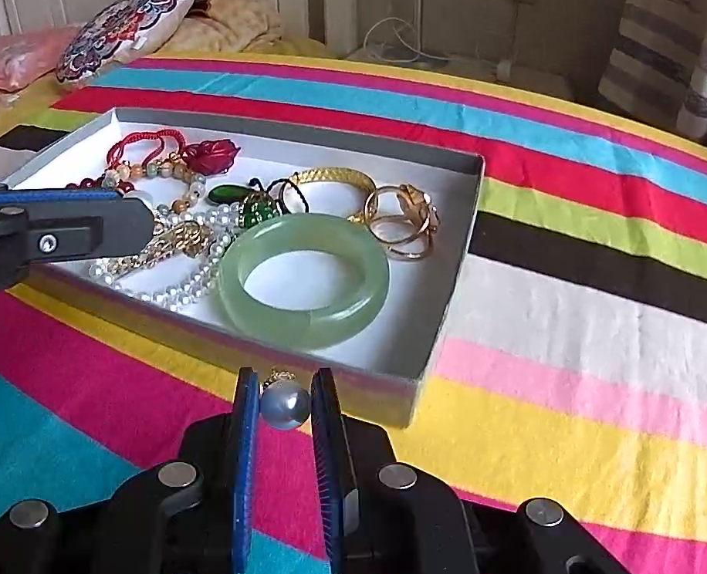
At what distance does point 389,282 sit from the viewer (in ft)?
0.693

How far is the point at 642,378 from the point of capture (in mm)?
194

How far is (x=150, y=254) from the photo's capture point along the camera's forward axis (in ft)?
0.778

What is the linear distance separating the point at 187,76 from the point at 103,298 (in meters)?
0.379

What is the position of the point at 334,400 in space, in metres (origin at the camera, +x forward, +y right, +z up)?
(0.106, -0.004, -0.026)

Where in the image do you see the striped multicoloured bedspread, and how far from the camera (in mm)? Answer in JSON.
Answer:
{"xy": [623, 361], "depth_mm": 202}

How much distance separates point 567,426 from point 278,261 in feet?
0.521

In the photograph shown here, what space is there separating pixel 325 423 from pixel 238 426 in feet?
0.061

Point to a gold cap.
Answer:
[279, 376]

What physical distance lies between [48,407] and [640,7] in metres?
0.923

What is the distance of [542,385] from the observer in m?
0.193

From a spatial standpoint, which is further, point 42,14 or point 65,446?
point 42,14

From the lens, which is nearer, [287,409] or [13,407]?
[287,409]

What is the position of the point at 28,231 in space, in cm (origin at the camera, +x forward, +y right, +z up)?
(10.2, -8.4, 1.4)

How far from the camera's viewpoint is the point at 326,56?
1.007 meters

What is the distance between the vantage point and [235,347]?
0.177m

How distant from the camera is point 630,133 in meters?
0.400

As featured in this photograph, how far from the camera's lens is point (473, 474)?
164 millimetres

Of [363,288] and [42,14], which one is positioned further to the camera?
[42,14]
